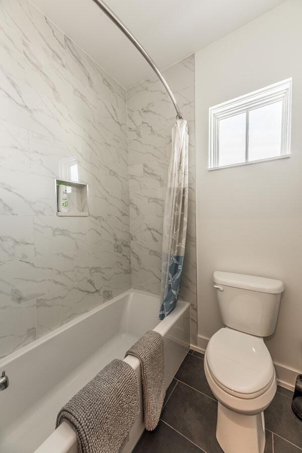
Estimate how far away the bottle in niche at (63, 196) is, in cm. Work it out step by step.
Edges: (62, 183), (63, 212)
Actual size ≈ 22.0 cm
Apparent size = √((63 - 62)² + (212 - 183)²) = 29 px
Focal length ≈ 180 px
Depth = focal length × actual size / apparent size = 180 × 22.0 / 29 = 136.6 cm
